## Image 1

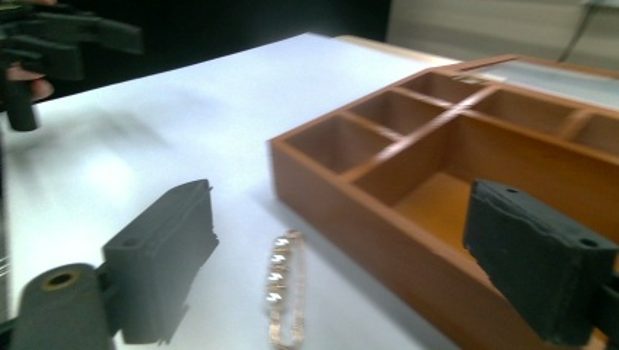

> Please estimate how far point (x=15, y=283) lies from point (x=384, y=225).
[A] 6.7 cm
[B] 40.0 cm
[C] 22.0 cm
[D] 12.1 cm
C
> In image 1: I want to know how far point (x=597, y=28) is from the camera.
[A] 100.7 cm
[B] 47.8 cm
A
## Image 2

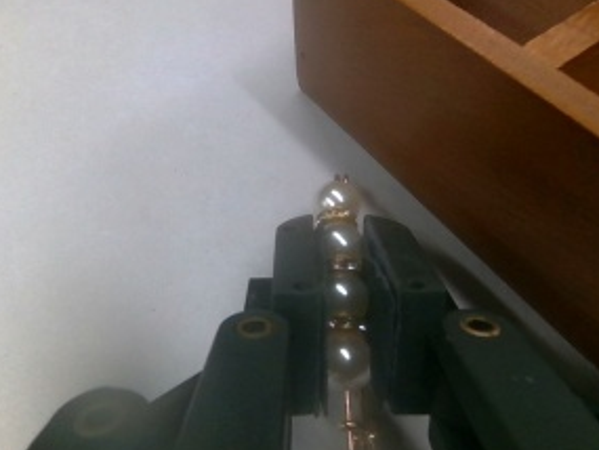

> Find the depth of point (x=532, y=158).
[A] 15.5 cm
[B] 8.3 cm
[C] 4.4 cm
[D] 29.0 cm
B
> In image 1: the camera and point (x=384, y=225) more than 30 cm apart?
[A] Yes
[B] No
B
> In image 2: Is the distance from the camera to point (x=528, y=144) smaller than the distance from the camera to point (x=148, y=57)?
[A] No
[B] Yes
B
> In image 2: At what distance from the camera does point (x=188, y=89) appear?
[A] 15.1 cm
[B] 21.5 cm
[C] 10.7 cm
A
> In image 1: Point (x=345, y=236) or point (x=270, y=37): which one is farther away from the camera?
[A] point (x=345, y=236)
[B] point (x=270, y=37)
B
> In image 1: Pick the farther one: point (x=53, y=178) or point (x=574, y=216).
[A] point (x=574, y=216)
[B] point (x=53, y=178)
B
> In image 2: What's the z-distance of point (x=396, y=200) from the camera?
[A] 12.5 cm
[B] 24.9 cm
A
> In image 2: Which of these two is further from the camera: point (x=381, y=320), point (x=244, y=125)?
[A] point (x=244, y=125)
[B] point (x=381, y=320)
A
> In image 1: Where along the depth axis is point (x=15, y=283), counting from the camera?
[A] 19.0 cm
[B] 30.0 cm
A
